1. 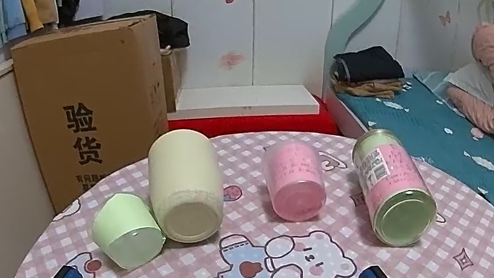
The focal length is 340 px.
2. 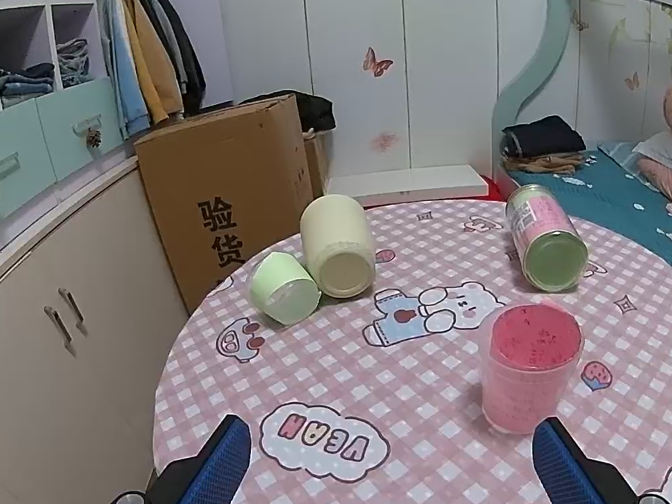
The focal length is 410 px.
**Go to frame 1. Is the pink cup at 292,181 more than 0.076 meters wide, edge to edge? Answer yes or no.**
No.

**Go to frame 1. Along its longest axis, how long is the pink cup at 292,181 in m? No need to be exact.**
0.09 meters, roughly.

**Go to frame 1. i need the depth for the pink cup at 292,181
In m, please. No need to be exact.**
0.33 meters from the camera.

